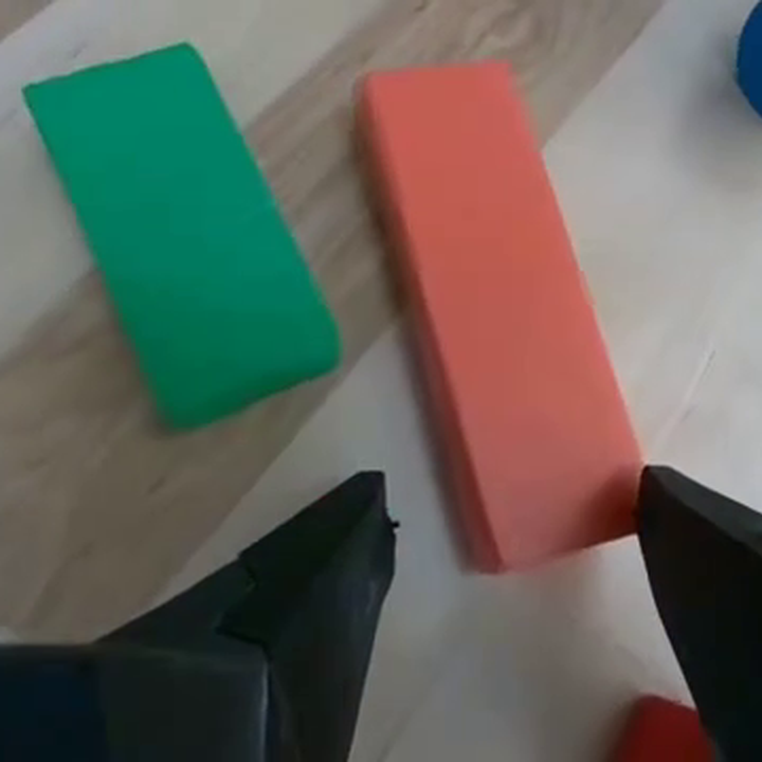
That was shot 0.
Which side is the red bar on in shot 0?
right
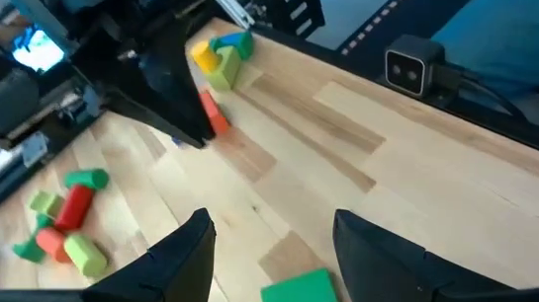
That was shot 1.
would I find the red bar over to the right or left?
left
